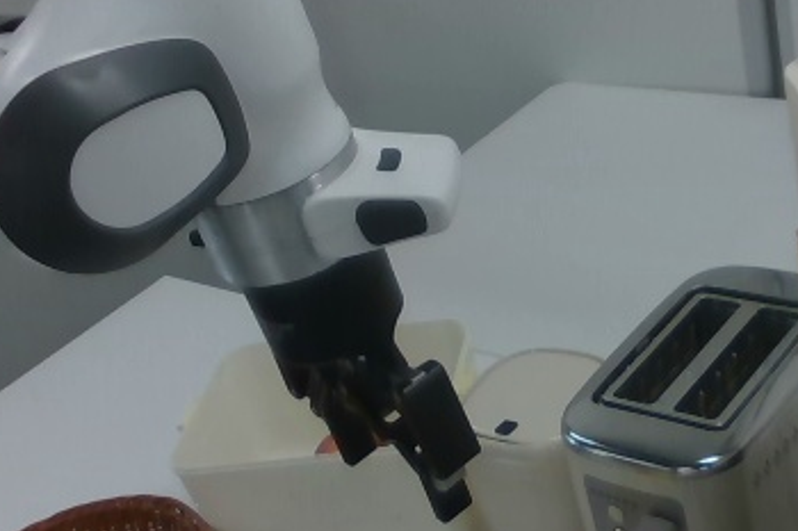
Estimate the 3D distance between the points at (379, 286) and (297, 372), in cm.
12.2
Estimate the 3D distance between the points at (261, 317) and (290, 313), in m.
0.02
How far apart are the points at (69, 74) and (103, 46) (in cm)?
1.9
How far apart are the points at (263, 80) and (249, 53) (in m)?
0.01
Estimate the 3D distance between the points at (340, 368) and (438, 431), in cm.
6.9
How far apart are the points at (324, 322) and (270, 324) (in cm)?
3.1
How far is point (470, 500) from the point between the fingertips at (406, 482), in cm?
5.8
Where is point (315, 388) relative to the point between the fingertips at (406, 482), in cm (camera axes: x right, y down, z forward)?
-4.8, -5.4, -3.1
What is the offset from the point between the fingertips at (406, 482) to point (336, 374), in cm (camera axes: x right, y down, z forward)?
-3.4, -6.2, -5.1
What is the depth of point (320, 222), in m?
0.64
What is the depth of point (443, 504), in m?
0.74
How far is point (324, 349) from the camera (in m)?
0.69
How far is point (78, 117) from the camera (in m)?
0.55
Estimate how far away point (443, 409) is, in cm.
69.6
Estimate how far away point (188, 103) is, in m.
0.57
